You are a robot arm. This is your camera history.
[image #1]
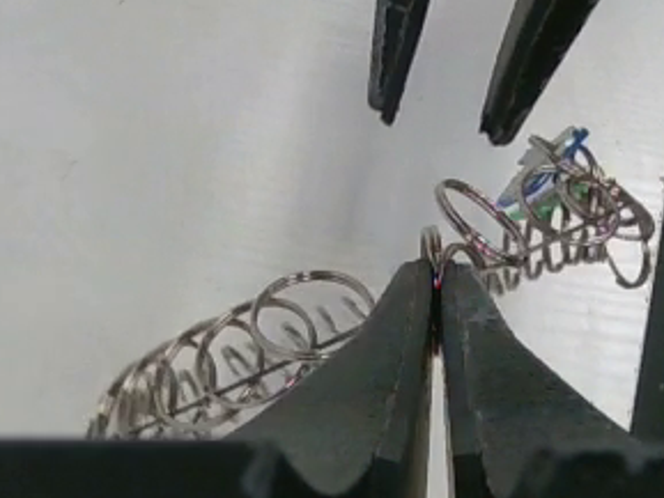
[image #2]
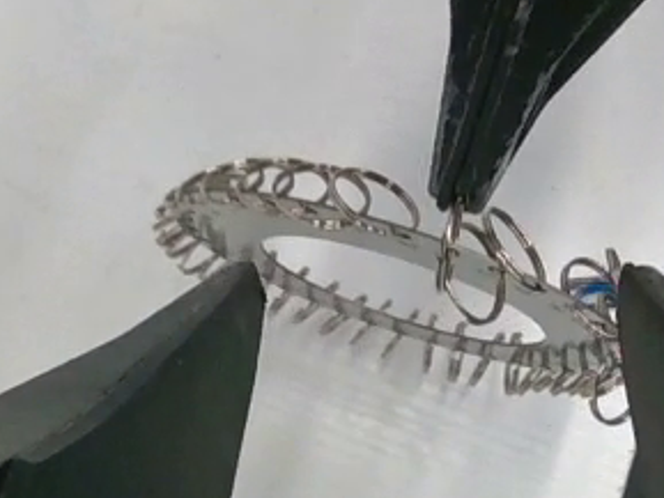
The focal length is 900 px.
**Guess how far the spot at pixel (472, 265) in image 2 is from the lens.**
0.209 m

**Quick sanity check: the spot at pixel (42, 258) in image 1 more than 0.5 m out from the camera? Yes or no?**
no

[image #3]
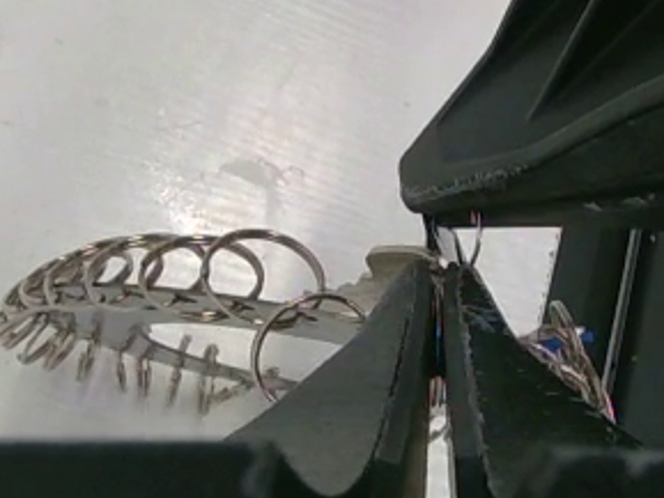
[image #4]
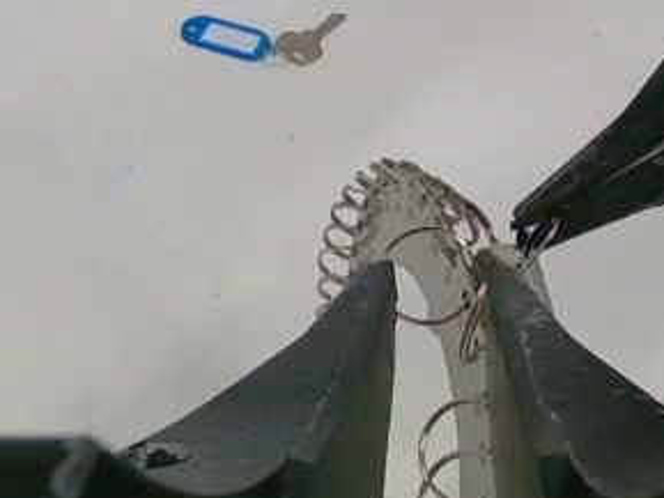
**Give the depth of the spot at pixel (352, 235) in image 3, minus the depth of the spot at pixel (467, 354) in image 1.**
0.222 m

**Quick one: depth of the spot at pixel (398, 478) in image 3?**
0.067 m

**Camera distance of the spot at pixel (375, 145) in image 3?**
0.332 m

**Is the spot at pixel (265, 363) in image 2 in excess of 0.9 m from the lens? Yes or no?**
no

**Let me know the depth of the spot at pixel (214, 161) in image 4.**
0.425 m

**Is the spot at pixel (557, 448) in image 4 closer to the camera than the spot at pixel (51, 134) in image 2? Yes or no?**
yes

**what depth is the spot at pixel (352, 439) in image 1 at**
0.080 m

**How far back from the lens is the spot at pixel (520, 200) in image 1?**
0.343 m

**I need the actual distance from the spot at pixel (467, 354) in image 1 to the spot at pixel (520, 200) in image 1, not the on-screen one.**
0.249 m

